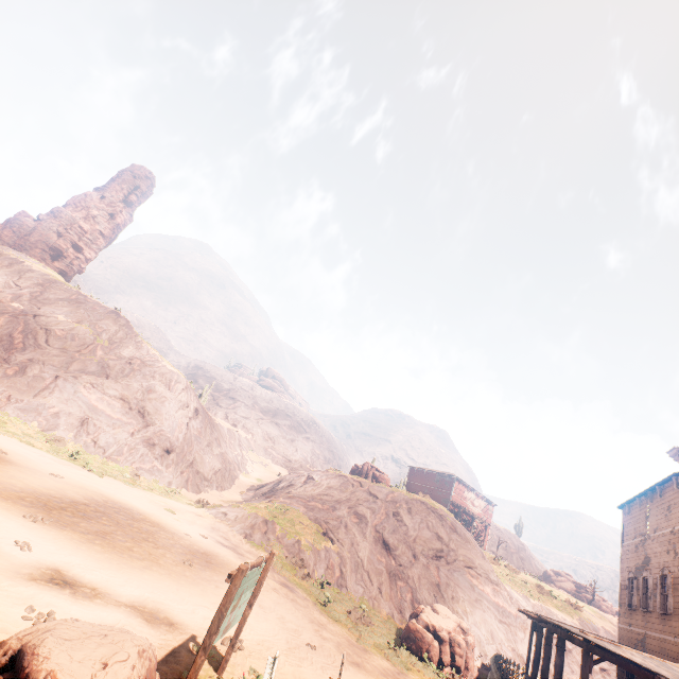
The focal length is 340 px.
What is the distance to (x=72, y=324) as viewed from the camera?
32562 mm

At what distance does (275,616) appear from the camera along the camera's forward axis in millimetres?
11828

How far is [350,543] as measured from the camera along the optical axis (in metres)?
24.5

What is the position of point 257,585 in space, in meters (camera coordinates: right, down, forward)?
(-1.87, 5.58, 7.71)

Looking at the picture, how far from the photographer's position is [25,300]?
1357 inches

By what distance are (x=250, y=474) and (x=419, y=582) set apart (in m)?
26.6

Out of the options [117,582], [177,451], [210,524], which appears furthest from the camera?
[177,451]

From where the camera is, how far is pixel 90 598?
7449 mm

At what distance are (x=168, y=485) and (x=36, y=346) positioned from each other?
16.0 meters

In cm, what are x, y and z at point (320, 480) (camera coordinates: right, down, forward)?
(-185, 1404, 3391)

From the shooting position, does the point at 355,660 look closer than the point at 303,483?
Yes

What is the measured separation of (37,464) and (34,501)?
21.4 ft

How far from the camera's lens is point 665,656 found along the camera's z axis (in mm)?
13336

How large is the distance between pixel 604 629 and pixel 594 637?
3042 cm

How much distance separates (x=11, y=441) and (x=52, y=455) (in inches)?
88.3

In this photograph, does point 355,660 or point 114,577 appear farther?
point 355,660

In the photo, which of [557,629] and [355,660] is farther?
[557,629]

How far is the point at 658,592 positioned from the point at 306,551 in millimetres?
17450

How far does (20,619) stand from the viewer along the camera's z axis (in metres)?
5.76

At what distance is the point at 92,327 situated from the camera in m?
35.4

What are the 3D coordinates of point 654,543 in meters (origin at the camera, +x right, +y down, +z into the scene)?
(14.82, 9.62, 16.00)

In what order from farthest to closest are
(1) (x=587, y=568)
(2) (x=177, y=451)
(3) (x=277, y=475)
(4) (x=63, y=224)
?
(1) (x=587, y=568) → (4) (x=63, y=224) → (3) (x=277, y=475) → (2) (x=177, y=451)

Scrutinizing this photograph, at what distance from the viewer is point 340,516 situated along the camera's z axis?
27438mm
